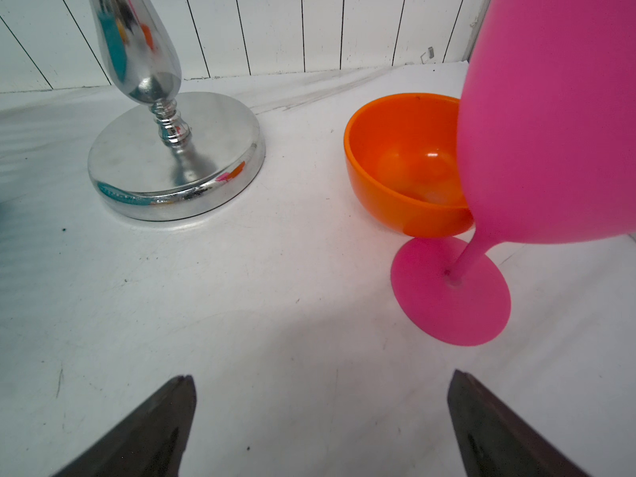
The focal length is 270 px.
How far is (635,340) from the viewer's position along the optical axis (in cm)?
15.6

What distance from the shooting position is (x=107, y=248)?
19.8 centimetres

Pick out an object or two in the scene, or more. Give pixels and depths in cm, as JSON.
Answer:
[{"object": "chrome stand", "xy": [179, 165], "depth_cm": 21.5}, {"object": "orange goblet", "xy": [394, 173], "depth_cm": 21.8}, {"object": "pink goblet", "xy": [588, 123], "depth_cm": 6.4}]

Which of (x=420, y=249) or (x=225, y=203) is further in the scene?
(x=225, y=203)

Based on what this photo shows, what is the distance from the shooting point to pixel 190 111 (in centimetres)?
25.9

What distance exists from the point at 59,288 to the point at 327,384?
18.6 centimetres

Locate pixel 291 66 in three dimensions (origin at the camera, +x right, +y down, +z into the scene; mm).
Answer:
(-36, -221, 370)

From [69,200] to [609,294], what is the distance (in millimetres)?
409

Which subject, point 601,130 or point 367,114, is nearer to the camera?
point 601,130

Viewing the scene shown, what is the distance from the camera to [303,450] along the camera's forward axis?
0.129m

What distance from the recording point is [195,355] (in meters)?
0.154

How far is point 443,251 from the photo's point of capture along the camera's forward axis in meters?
0.190

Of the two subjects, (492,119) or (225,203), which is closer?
(492,119)

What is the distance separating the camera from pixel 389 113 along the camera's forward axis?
8.03 inches

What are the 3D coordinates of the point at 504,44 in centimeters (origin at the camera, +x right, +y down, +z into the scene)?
(5.1, -4.9, 7.2)

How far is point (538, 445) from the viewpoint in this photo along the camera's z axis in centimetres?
6.1

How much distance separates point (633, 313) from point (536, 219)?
0.151m

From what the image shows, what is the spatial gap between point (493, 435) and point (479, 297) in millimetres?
113
